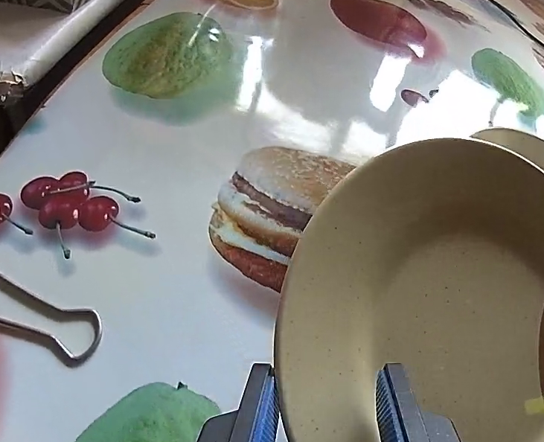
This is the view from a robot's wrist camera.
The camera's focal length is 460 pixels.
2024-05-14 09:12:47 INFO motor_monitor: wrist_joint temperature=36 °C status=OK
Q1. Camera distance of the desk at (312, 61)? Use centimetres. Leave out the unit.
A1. 28.1

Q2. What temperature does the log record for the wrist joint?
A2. The log records a wrist joint temperature of 36 °C.

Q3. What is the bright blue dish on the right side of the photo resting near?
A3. The dish on the right is not bright blue but beige, and it is near a printed picture of a burger.

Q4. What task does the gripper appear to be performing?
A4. The gripper appears to be grasping or moving a dish on the table.

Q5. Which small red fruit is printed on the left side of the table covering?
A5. Cherries with stems

